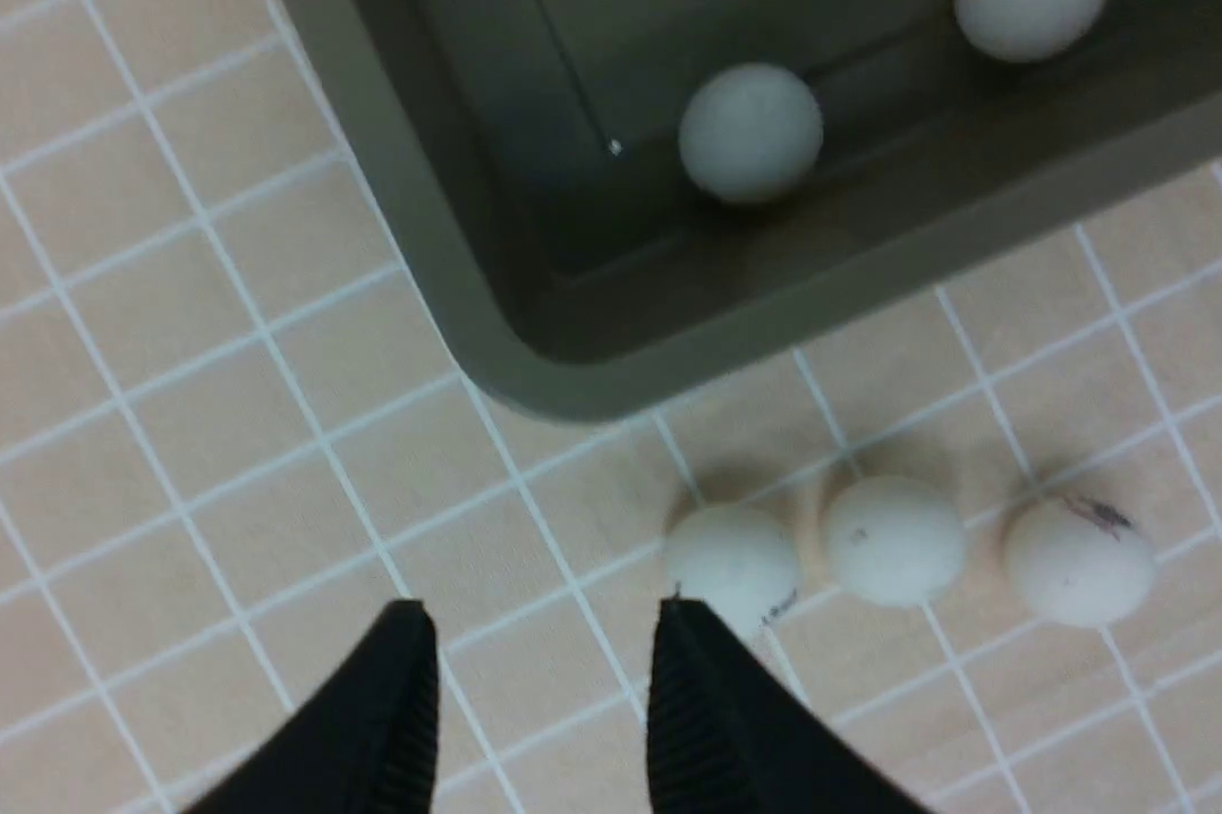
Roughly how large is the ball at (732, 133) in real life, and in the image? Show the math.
Physical size ≈ 3.9 cm
Edge pixels: (679, 133), (822, 133)
Size in pixels = 822 - 679 = 143 px
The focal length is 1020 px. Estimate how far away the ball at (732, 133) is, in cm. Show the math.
Depth = focal length × physical size / size in pixels = 1020 × 3.9 / 143 = 27.8 cm
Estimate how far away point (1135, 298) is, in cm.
31.9
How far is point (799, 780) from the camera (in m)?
0.08
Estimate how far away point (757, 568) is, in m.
0.28
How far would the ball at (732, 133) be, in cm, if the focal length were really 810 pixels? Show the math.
Depth = focal length × physical size / size in pixels = 810 × 3.9 / 143 = 22.1 cm
